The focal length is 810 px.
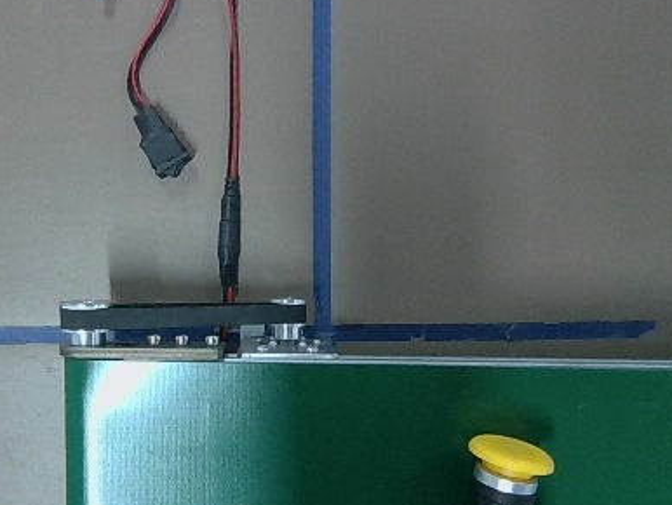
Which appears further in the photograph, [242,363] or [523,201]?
[523,201]

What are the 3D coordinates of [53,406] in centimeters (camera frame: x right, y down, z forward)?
(-16.3, 8.9, 44.8)

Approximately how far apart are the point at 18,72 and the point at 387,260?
0.231m

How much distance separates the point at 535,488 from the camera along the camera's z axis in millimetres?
386

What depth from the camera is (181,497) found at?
38.4 centimetres

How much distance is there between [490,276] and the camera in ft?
1.517

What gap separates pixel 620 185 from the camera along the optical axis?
1.528 feet

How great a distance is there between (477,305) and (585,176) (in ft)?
0.299

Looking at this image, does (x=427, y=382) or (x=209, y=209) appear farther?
(x=209, y=209)

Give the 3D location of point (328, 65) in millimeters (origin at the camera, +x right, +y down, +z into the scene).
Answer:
(-5, -102, 453)

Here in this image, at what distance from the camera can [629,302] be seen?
46.8 centimetres

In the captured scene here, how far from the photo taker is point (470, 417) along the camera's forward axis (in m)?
0.391

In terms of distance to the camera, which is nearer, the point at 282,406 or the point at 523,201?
the point at 282,406

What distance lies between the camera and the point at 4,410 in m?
0.447

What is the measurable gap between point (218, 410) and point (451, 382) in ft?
0.370

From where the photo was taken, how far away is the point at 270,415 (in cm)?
38.6

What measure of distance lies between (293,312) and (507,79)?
175mm

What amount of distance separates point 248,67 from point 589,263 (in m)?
0.218

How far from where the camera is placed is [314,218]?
1.491 feet

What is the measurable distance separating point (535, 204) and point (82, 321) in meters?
0.253

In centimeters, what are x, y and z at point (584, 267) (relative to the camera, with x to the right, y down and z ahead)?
(13.7, 0.9, 46.6)
